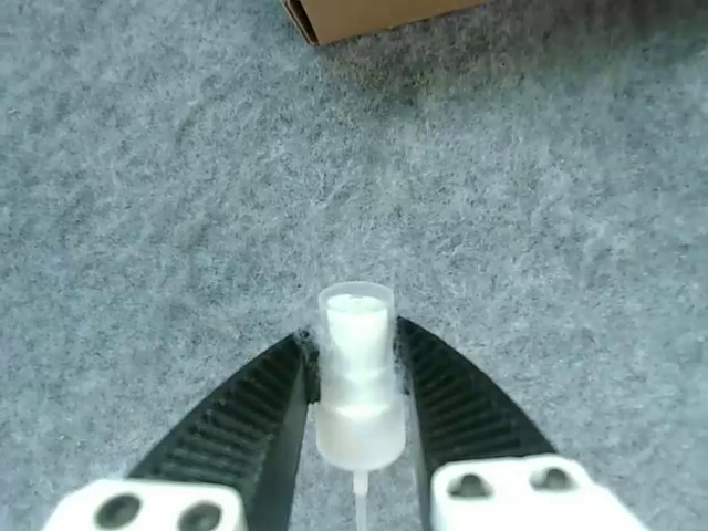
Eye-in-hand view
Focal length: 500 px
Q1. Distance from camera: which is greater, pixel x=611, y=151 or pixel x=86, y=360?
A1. Pixel x=86, y=360, I'd say.

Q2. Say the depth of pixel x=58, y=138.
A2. 7.3 in.

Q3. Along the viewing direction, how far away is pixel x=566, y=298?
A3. 6.9 in from the camera.

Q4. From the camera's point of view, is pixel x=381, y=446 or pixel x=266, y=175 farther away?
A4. It would be pixel x=266, y=175.

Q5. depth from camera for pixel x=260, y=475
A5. Around 3.2 in.

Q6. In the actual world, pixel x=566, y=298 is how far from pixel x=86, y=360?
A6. approx 7.1 in

